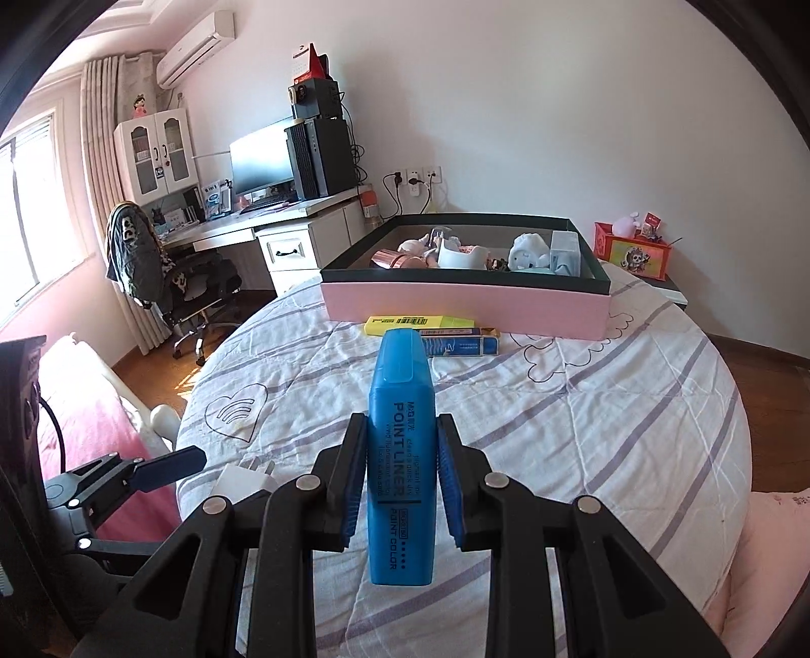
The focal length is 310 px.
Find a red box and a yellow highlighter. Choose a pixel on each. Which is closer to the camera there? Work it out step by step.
Red box: pixel (642, 256), depth: about 95.7 cm
Yellow highlighter: pixel (437, 323), depth: about 27.8 cm
Comparison: 27.8 < 95.7
Closer to the camera: yellow highlighter
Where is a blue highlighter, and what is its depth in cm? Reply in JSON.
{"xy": [403, 439], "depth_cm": 10.6}
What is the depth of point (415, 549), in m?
0.091
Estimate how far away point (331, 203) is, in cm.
117.6
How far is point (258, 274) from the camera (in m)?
2.145
